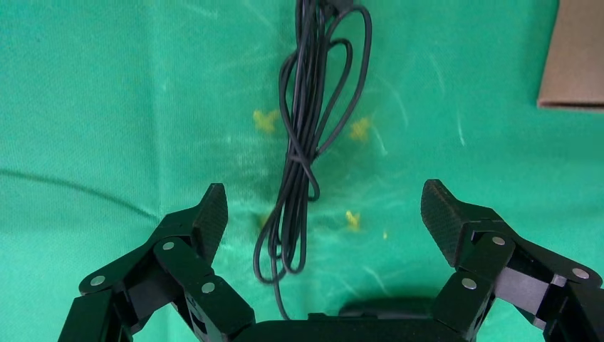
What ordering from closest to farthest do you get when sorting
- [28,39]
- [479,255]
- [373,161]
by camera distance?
[479,255]
[28,39]
[373,161]

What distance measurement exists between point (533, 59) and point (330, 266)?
7.59 inches

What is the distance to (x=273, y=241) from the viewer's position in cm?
18.2

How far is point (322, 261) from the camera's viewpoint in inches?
8.00

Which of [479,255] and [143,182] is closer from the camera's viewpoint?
[479,255]

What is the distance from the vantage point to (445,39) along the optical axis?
186 millimetres

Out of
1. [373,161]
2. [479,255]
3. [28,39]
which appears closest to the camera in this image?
[479,255]

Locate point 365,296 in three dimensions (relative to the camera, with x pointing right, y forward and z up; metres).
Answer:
(0.043, 0.219, -0.086)

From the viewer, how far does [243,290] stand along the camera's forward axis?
7.63 inches

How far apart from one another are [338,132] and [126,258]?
12.2cm

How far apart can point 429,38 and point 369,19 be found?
0.135 ft

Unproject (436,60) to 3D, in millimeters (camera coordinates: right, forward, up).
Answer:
(80, 188, 69)

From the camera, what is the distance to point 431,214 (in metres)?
0.141

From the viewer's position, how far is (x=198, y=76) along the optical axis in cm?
15.8

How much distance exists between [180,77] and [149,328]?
0.486 feet

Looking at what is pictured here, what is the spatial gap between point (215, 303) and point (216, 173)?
0.344 ft

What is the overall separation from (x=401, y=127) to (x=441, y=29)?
0.062 meters

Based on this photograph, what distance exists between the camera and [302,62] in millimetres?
157

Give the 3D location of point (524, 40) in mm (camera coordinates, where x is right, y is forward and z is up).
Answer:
(143, 199, 87)

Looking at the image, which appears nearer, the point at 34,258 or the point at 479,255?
the point at 479,255

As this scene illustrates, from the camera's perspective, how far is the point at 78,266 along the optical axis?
0.545 feet

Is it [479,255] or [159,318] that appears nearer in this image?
[479,255]

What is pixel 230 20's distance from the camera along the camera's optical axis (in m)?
0.155
